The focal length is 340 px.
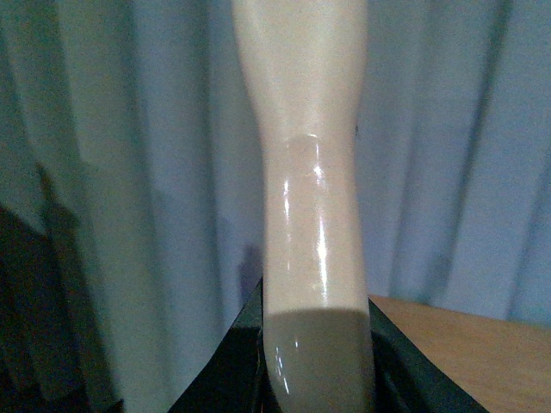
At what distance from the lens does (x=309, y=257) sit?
7.2 cm

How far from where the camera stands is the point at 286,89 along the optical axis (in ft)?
0.284

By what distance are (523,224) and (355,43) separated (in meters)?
0.500

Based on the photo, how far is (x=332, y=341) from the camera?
0.068 m

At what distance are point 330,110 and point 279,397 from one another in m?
0.065

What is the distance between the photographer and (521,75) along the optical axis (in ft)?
1.360

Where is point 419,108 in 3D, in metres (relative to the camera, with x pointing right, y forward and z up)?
(0.208, 0.492, 0.147)

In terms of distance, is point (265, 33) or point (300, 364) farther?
point (265, 33)

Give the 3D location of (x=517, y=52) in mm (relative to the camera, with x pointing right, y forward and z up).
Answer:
(290, 406, 190)

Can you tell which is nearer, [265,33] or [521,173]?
[265,33]

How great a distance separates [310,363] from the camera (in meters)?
0.067

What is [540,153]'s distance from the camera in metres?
0.433

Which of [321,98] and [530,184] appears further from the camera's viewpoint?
[530,184]

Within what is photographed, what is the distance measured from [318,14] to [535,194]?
493 mm

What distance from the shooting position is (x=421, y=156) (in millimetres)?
514

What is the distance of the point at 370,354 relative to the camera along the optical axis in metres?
0.069

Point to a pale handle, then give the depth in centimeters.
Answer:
(310, 172), 7.8 centimeters

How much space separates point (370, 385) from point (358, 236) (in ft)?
0.102
